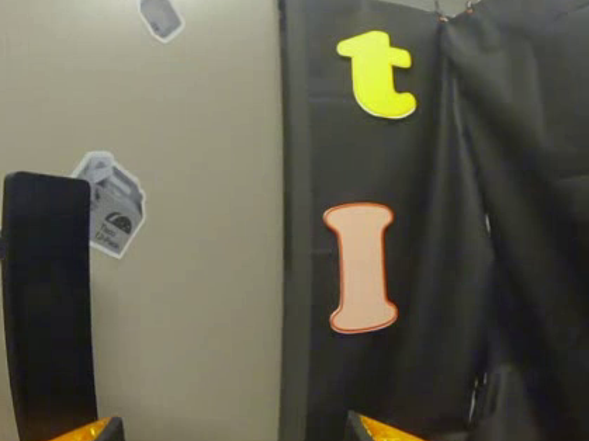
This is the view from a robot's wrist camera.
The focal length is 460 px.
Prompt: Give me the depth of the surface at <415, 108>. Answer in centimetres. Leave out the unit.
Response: 109.2

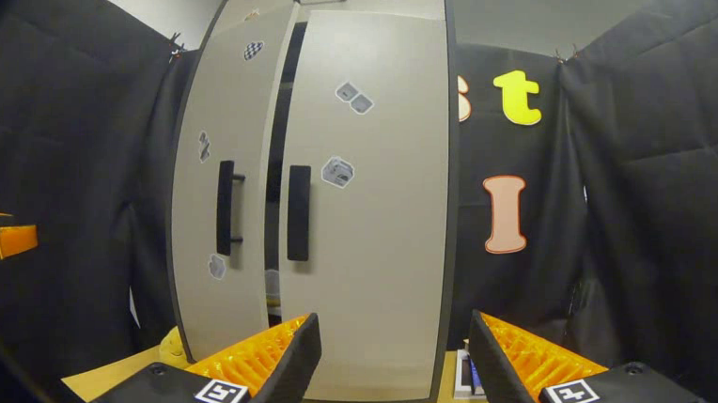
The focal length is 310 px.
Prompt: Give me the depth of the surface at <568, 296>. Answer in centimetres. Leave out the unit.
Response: 92.0

